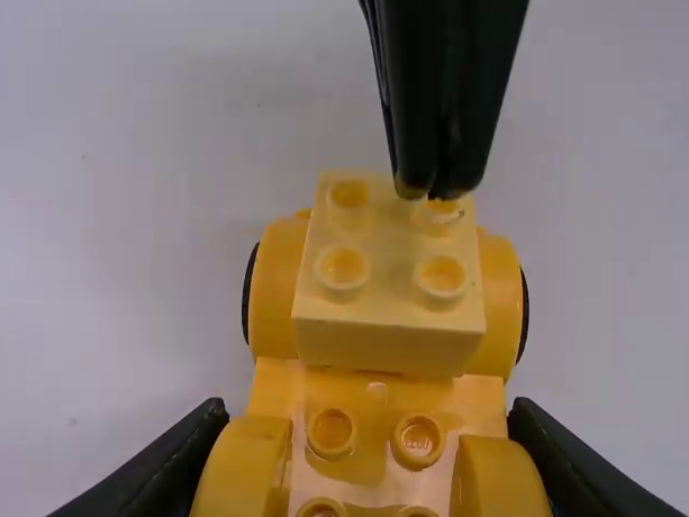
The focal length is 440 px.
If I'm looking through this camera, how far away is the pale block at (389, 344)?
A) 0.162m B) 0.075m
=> B)
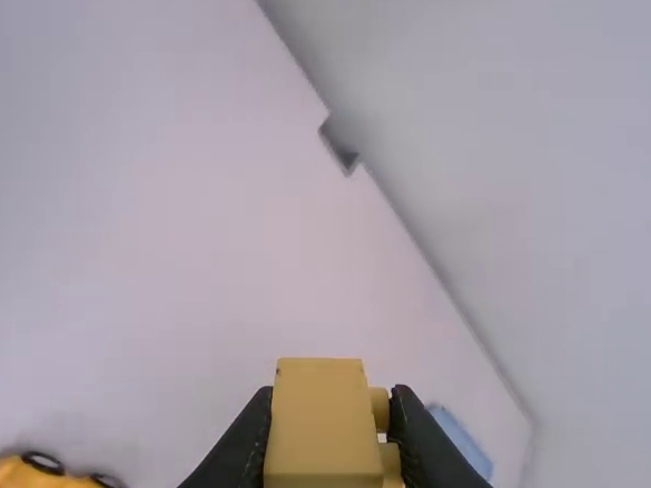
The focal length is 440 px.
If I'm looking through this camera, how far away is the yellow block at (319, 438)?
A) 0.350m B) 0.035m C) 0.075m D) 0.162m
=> C)
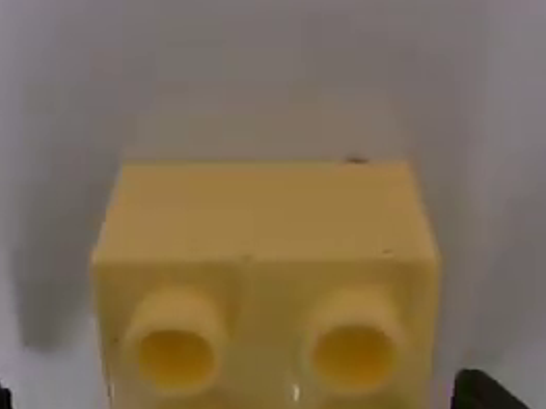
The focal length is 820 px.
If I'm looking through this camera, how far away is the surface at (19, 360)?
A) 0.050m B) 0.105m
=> B)
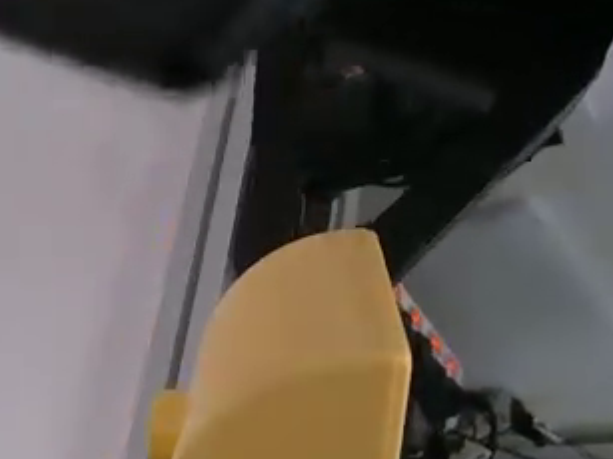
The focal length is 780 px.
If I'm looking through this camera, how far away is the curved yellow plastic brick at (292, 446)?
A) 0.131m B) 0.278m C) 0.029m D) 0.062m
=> D)
